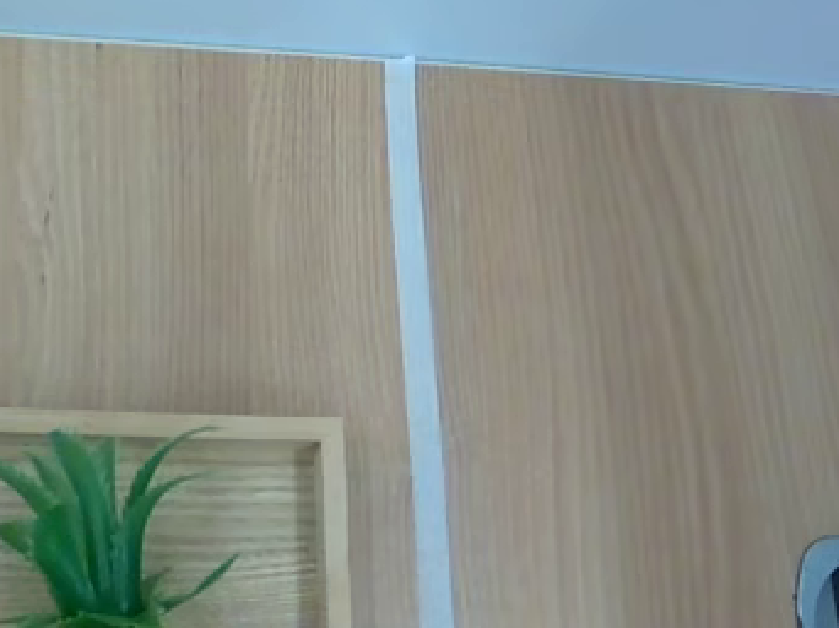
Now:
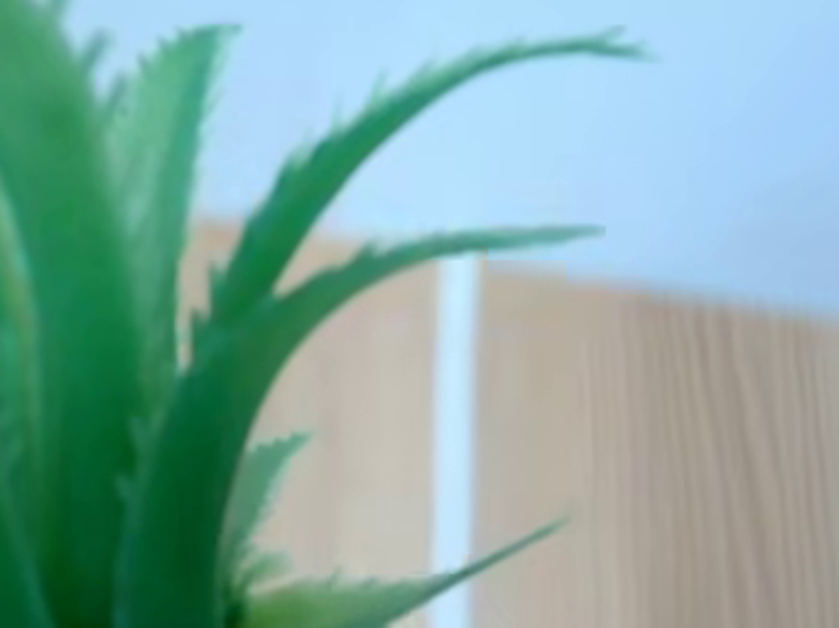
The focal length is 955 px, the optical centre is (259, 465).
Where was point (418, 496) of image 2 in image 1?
[382, 266]
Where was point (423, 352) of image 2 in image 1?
[375, 145]
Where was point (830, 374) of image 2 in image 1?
[748, 137]
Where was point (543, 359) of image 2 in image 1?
[483, 143]
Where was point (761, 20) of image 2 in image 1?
out of view
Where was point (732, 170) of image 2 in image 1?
out of view
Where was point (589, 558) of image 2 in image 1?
[540, 307]
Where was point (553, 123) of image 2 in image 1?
out of view
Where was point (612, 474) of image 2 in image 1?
[554, 236]
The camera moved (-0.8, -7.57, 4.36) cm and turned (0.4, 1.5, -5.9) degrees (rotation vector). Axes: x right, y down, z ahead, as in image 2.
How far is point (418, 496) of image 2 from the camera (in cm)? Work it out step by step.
In image 1: (382, 266)
Lens distortion: small
Corrected for the turn = (382, 266) rotated by (-0.4, -1.5, 5.9) degrees = (376, 286)
Parallax in y = 286 - 496 = -210 px
Pixels from centre = 286 - 465 = -179 px
Depth = (focal length * move down - pixels from centre * move ahead) / parallax = (955 * (-7.57) - (-179) * 4.36) / (-210) = (-7229.35 - (-780.44)) / (-210) = -6448.91 / (-210) = 30.7 cm
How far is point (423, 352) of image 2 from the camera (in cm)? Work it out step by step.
In image 1: (375, 145)
Lens distortion: small
Corrected for the turn = (375, 145) rotated by (-0.4, -1.5, 5.9) degrees = (381, 166)
Parallax in y = 166 - 352 = -186 px
Pixels from centre = 166 - 465 = -299 px
Depth = (focal length * move down - pixels from centre * move ahead) / parallax = (955 * (-7.57) - (-299) * 4.36) / (-186) = (-7229.35 - (-1303.64)) / (-186) = -5925.71 / (-186) = 31.9 cm
